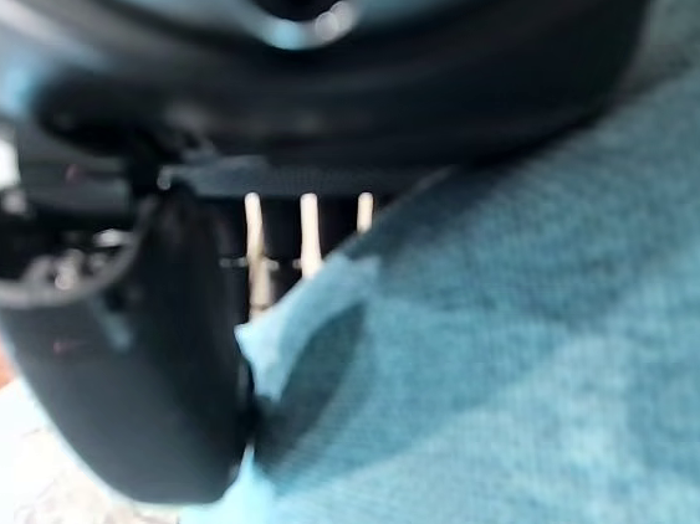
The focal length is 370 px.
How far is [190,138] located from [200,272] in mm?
25

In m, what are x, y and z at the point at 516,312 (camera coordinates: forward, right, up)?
(0.066, 0.029, -0.009)

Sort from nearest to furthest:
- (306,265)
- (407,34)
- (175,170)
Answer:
(407,34), (175,170), (306,265)

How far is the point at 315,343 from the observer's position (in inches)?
3.26

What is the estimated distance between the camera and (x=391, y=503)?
0.070 meters

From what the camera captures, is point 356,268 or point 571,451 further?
point 356,268

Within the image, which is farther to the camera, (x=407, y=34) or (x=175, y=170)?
(x=175, y=170)

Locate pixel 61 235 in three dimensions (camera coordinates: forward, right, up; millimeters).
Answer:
(64, -51, 5)

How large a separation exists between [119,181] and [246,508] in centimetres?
7.7

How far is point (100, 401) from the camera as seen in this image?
0.065 metres

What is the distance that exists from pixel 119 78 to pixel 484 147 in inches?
2.23

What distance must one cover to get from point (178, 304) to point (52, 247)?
0.023 m

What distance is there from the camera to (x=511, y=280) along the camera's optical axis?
0.066 meters

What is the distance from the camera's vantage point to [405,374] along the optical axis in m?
0.075

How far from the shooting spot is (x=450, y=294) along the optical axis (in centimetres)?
7.2

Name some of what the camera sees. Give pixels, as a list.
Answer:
- teal cloth (532,376)

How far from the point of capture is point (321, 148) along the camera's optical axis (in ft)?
0.214

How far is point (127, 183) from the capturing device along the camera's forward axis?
62 millimetres
